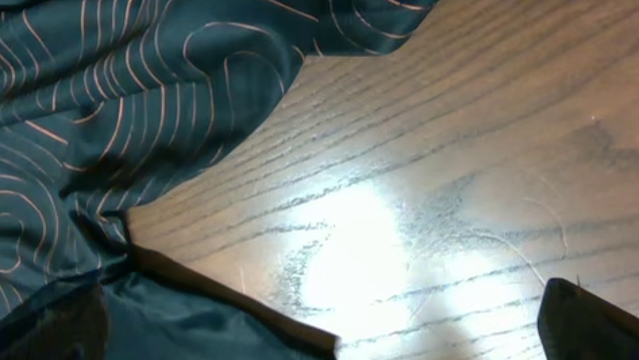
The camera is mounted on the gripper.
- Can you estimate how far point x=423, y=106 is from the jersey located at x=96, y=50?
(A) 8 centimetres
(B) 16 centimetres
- (B) 16 centimetres
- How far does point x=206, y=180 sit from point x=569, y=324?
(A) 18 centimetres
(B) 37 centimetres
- (A) 18 centimetres
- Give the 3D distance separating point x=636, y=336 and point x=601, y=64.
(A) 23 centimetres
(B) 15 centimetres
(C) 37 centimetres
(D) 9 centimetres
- (B) 15 centimetres
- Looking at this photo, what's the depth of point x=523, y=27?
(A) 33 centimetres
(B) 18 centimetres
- (B) 18 centimetres
